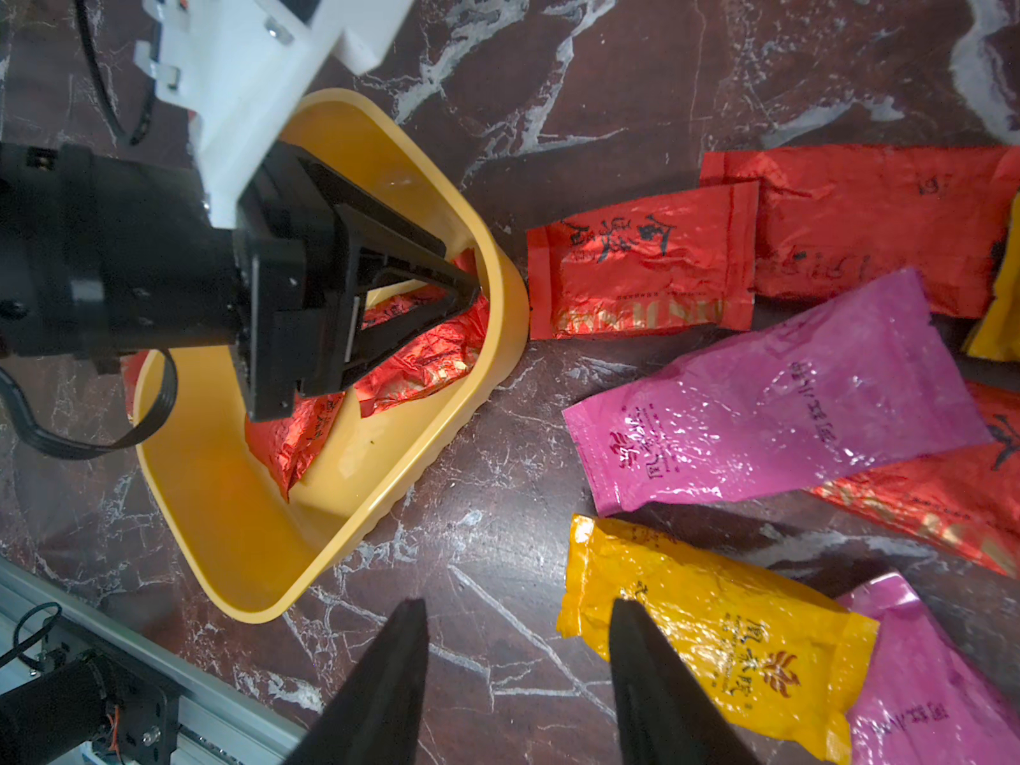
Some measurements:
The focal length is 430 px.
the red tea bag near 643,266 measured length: 101 mm
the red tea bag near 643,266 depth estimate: 185 mm
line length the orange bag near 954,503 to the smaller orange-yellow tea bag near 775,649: 76 mm
